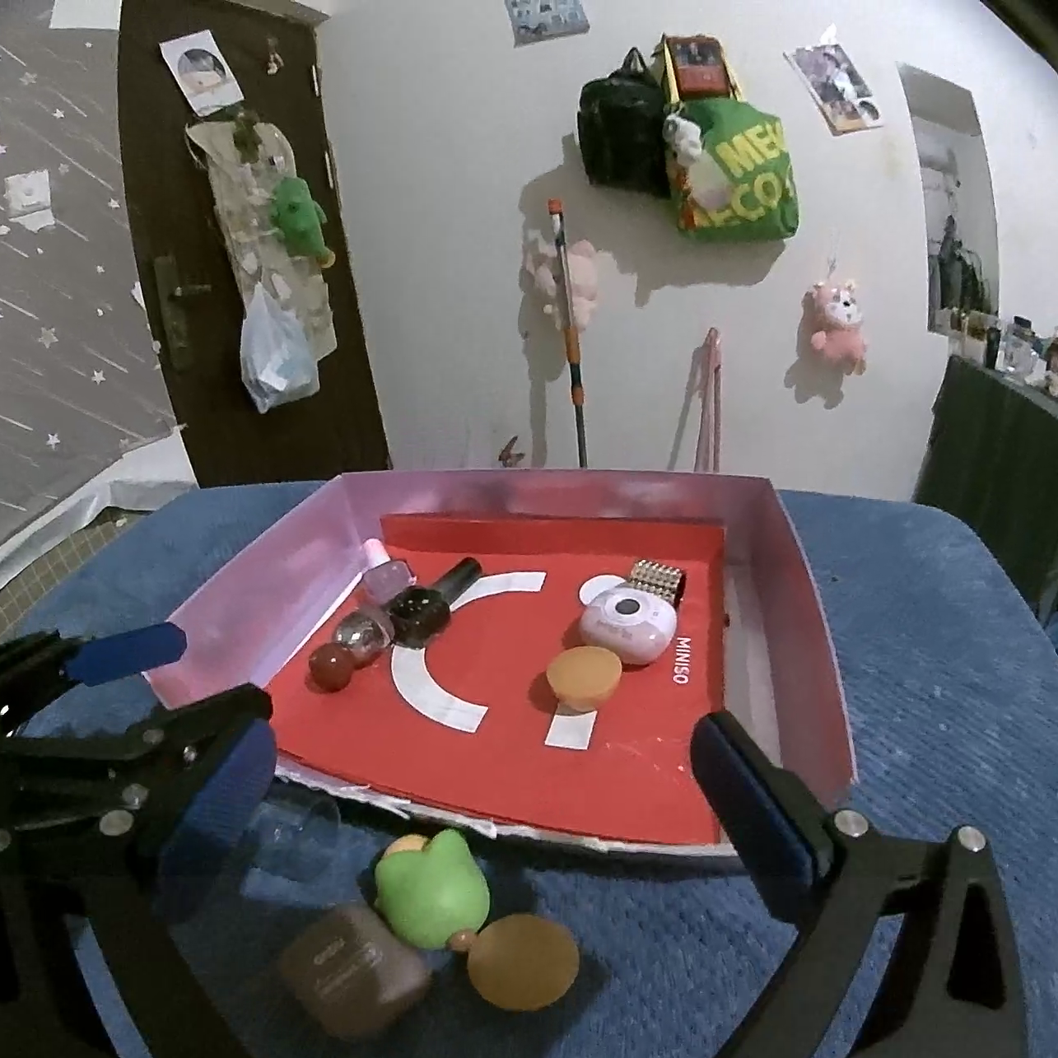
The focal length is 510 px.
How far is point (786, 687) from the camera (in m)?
0.21
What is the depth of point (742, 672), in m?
0.24
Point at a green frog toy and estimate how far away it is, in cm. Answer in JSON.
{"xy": [431, 898], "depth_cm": 14.5}
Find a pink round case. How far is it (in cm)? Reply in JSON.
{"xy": [625, 626], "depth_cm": 25.5}
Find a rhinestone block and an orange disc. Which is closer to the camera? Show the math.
Rhinestone block: pixel (658, 581), depth ~ 28.0 cm
Orange disc: pixel (584, 676), depth ~ 24.1 cm
Comparison: 24.1 < 28.0
Closer: orange disc
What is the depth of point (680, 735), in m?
0.22
